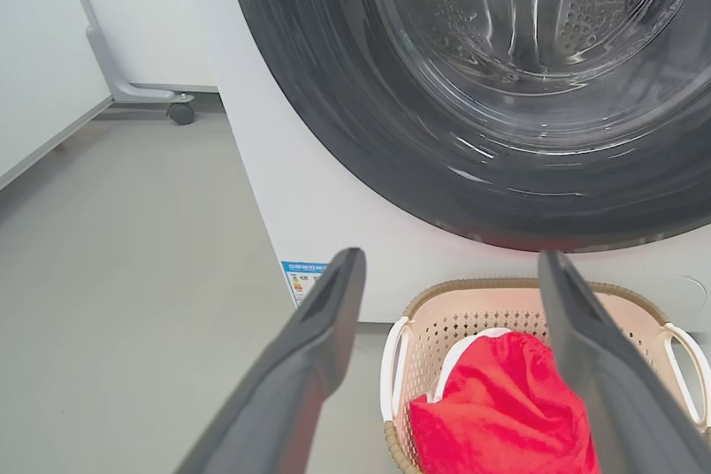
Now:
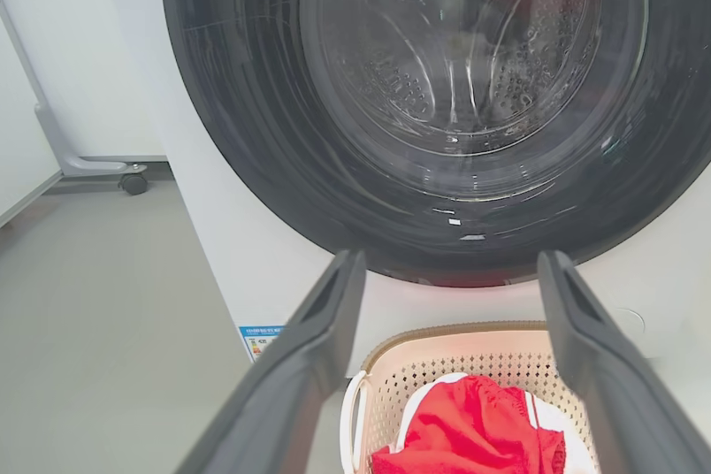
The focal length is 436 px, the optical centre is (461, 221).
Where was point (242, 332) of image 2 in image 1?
[285, 266]
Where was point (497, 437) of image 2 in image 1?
[543, 398]
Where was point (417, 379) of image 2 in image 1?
[458, 330]
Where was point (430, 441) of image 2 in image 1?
[470, 395]
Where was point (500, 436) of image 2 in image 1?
[546, 398]
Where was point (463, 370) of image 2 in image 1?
[507, 326]
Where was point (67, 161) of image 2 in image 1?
[117, 87]
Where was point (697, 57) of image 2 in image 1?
out of view
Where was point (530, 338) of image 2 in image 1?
hidden
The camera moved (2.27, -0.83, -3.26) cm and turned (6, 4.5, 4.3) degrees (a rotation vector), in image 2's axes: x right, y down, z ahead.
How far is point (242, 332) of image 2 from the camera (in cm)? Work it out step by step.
Match in image 1: (285, 266)
Lens distortion: small
Corrected for the turn = (285, 266) rotated by (-6, -4.5, -4.3) degrees = (246, 331)
Disparity in x = 246 - 242 = 4 px, too small to triangulate
Estimated depth ≈ 53.9 cm
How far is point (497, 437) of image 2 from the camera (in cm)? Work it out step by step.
Match in image 1: (543, 398)
Lens distortion: small
Corrected for the turn = (543, 398) rotated by (-6, -4.5, -4.3) degrees = (526, 445)
Disparity in x = 526 - 497 = 29 px
Pixels from centre = 526 - 461 = 65 px
Depth = (focal length · move right - pixels from centre · move ahead) / disparity = (436 · 2.27 - 65 · (-3.26)) / 29 = (989.72 - (-211.9)) / 29 = 1201.62 / 29 = 41.4 cm
